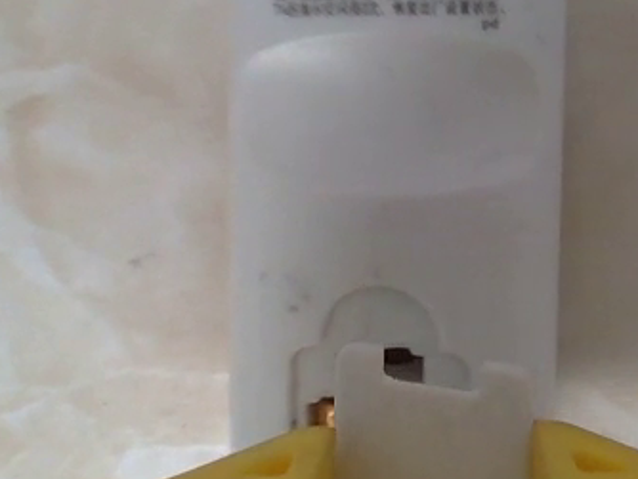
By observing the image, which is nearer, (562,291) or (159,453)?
(562,291)

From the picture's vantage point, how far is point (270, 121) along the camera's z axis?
0.106 m

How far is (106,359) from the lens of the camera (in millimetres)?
138

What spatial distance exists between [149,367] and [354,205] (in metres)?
0.055

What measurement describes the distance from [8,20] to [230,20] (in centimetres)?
3.9

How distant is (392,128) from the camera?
0.100 m

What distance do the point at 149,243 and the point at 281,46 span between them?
4.6cm

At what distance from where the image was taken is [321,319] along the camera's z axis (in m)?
0.106

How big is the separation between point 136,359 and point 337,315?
4.7 cm

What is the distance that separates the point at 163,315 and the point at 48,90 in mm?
43

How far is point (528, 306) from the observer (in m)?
0.100

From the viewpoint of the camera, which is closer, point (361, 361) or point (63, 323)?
point (361, 361)

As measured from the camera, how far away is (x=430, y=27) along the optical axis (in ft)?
0.320

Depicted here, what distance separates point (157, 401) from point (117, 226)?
31mm

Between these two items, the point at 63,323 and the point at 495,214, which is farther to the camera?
the point at 63,323

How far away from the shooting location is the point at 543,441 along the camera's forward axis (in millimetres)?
83

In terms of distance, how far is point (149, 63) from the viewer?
0.128 meters

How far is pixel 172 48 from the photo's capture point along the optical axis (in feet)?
0.416

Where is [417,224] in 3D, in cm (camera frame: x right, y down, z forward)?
(1.3, -0.2, 10.0)

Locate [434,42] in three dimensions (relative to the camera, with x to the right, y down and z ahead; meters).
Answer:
(0.015, -0.026, 0.097)

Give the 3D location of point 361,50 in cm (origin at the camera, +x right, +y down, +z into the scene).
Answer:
(0.6, -2.6, 10.0)
